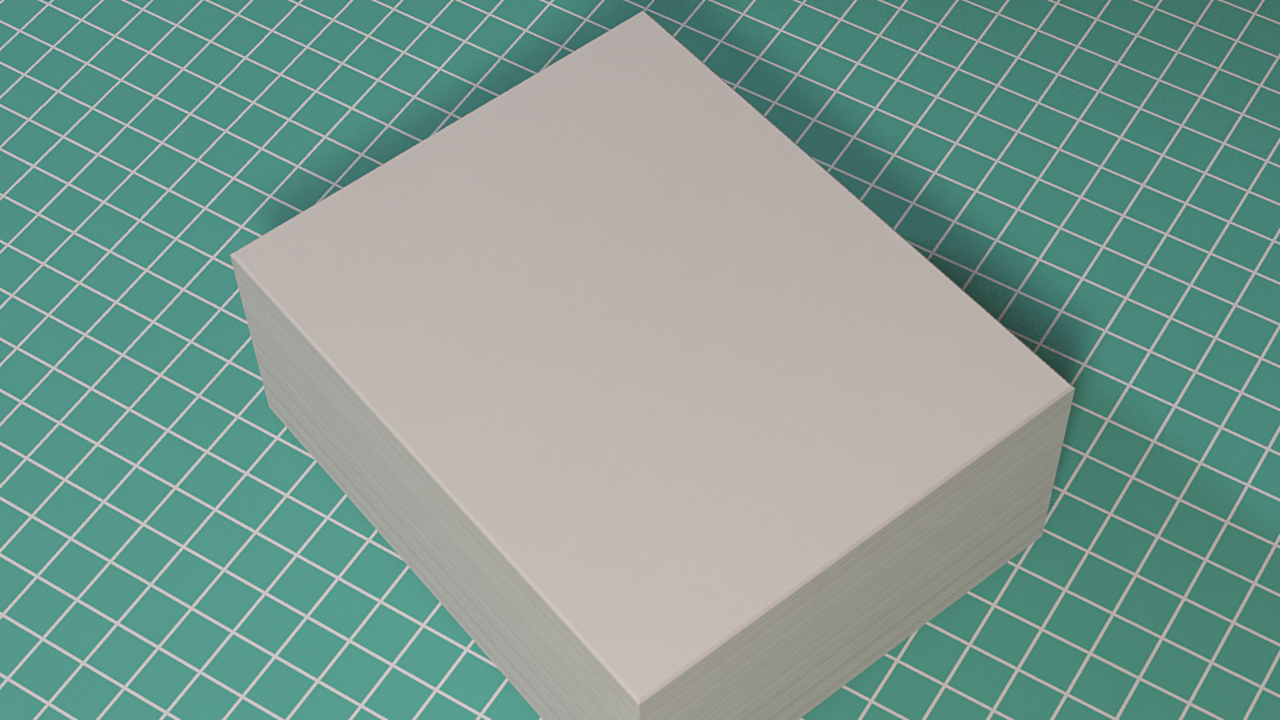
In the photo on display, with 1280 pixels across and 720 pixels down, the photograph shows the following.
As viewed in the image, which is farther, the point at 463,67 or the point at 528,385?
the point at 463,67

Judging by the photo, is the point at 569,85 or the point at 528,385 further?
the point at 569,85

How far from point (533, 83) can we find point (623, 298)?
0.076 metres

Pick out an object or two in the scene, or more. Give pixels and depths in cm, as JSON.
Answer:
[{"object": "box", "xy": [652, 393], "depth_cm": 55.3}]

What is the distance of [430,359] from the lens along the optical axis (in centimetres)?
56.0

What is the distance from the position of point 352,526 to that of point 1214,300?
24.6cm

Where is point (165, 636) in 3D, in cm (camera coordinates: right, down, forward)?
(-12.1, 7.0, 59.4)

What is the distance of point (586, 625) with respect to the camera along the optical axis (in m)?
0.516

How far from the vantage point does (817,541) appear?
52.7 cm

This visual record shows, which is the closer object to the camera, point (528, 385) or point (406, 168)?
point (528, 385)

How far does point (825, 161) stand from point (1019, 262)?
2.58 inches

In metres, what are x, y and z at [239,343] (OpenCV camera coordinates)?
(-0.111, -0.005, 0.648)

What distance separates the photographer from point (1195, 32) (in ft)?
2.334

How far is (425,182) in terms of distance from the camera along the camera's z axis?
593mm

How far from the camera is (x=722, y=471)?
53.9cm

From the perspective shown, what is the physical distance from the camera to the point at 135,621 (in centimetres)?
59.6

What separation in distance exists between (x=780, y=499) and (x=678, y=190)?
0.314ft

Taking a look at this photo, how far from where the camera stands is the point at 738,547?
527 millimetres
